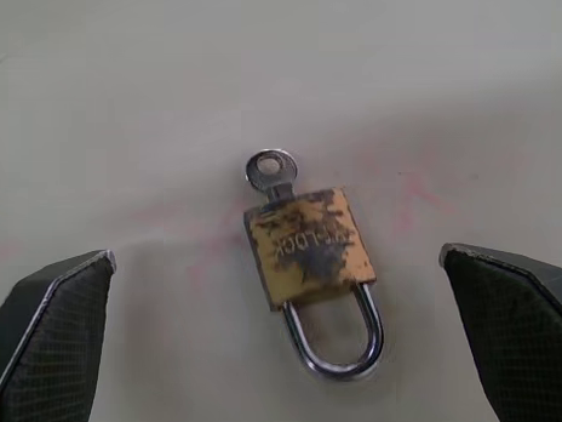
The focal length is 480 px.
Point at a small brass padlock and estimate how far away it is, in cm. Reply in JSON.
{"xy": [311, 258], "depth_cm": 10.1}
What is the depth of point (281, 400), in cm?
9.7
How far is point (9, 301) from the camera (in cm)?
7.0
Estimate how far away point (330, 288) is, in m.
0.099
